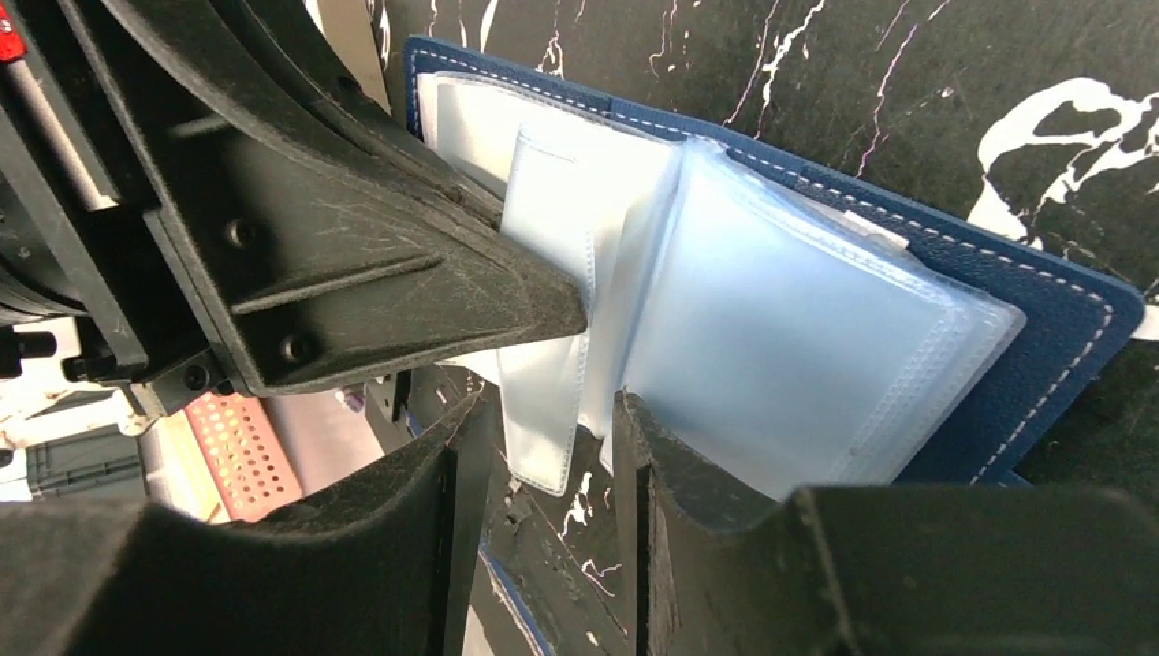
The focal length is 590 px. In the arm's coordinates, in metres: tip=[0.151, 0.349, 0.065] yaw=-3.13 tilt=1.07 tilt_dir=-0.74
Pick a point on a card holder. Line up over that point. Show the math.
Card holder: at (1080, 306)
Where the gripper would land: (549, 404)
Error right in the image ≈ 0.092 m
Error up in the image ≈ 0.033 m
Image right, in the arm's axes = (cos(yaw), sin(yaw)) = (cos(-3.13), sin(-3.13)) = (-1.000, -0.012)
Image up, in the arm's axes = (-sin(yaw), cos(yaw)) = (0.012, -1.000)
Move = error right * image right + error up * image up = 0.092 * (-1.000, -0.012) + 0.033 * (0.012, -1.000) = (-0.092, -0.034) m
Goal = tip + move = (0.151, 0.349) + (-0.092, -0.034) = (0.059, 0.315) m
Length of the move = sqrt((-0.092)^2 + (-0.034)^2) = 0.098 m
Lined up to begin with (within 0.02 m)? 0.098 >= 0.02, so no
